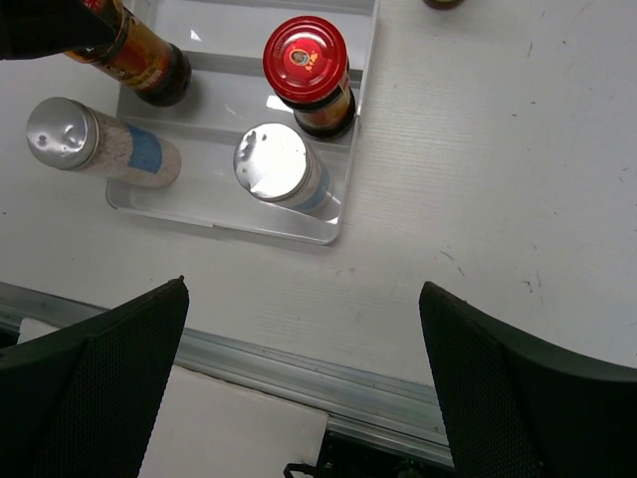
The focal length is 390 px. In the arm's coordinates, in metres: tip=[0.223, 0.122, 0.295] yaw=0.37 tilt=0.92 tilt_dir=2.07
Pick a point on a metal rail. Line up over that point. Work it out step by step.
Metal rail: pixel (299, 363)
Going straight down, the gripper lands at: (359, 265)
Error right in the image ≈ -0.070 m
Error up in the image ≈ -0.113 m
Image right, in the arm's axes = (cos(yaw), sin(yaw)) = (cos(0.37), sin(0.37)) = (0.932, 0.362)
Image up, in the arm's axes = (-sin(yaw), cos(yaw)) = (-0.362, 0.932)
Move = error right · image right + error up · image up = -0.070 · (0.932, 0.362) + (-0.113) · (-0.362, 0.932) = (-0.024, -0.131) m
Target = tip + move = (0.223, 0.122) + (-0.024, -0.131) = (0.199, -0.009) m
Distance to move = √((-0.024)² + (-0.131)²) = 0.133 m
Lined up to begin with (within 0.02 m)? 0.133 ≥ 0.02, so no
